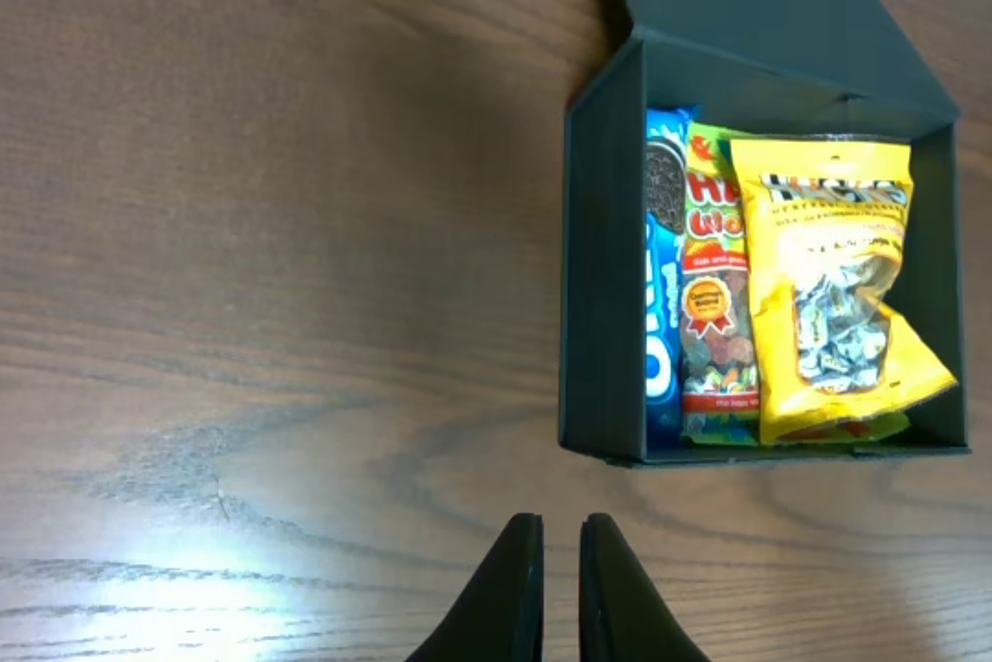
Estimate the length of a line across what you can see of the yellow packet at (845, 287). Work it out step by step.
True size ≈ 15.1 cm
Edge pixels: (830, 141), (859, 419)
Size in pixels = sqrt((859 - 830)^2 + (419 - 141)^2) = 280 px
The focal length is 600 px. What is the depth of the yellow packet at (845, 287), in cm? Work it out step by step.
Distance from the camera = focal length * true size / size in pixels = 600 * 15.1 / 280 = 32.4 cm
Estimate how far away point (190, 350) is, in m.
0.252
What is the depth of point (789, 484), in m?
0.360
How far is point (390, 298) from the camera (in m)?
0.284
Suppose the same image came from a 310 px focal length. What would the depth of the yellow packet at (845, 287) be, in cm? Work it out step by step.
Distance from the camera = focal length * true size / size in pixels = 310 * 15.1 / 280 = 16.7 cm
